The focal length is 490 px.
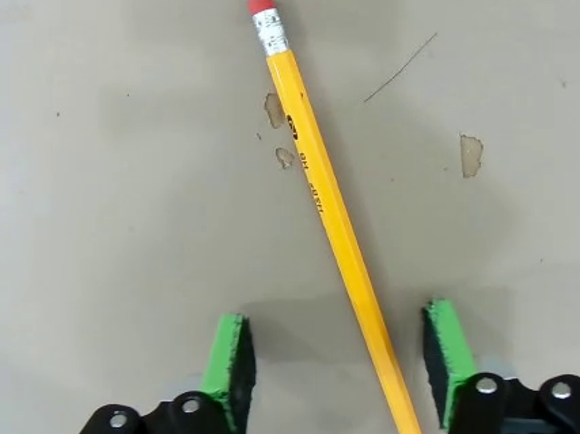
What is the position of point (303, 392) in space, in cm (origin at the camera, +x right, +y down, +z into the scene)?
(0.4, 6.1, 16.4)

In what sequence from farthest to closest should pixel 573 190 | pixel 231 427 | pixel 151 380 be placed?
1. pixel 151 380
2. pixel 573 190
3. pixel 231 427

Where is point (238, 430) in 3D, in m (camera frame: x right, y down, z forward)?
(-0.013, 0.054, 0.116)

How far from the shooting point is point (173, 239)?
153 millimetres

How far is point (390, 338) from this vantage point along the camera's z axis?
15.4 centimetres

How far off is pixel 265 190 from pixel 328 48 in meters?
0.045

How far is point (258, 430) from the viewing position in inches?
6.75

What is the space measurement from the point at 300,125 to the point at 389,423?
4.29 inches

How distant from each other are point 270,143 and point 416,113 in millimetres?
42

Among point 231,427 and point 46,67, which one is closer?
point 231,427

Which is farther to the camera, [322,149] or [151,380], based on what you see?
[151,380]

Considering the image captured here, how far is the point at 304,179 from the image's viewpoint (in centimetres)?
14.2

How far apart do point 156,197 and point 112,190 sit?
0.016 m

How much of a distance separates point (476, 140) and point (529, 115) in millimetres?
18

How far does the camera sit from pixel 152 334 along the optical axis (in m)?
0.164

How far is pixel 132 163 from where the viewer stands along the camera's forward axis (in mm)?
147

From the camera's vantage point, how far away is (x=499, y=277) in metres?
0.143

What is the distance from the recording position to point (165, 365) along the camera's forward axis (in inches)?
6.60

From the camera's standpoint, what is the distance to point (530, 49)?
123 millimetres

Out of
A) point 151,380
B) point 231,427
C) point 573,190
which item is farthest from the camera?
point 151,380

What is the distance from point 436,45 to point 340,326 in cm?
9.1

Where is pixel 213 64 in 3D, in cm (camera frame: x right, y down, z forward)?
(-2.2, -4.4, 13.6)
